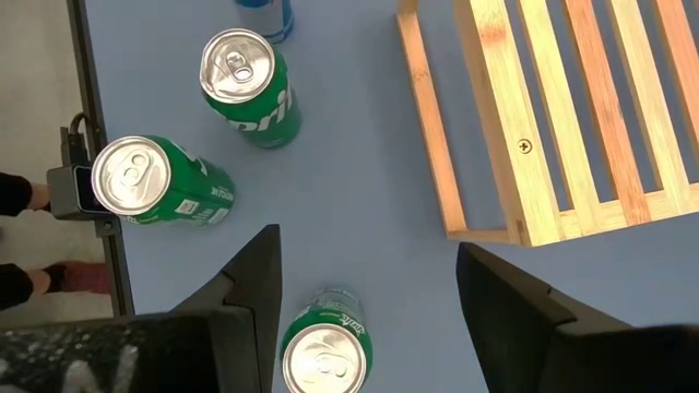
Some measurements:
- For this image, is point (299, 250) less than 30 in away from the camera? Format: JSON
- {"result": true}
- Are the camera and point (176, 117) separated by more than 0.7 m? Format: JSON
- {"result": false}
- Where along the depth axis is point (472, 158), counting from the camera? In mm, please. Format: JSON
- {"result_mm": 359}
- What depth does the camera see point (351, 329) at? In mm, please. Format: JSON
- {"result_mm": 231}
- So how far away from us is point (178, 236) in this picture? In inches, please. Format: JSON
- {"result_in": 13.7}
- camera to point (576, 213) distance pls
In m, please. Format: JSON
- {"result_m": 0.195}
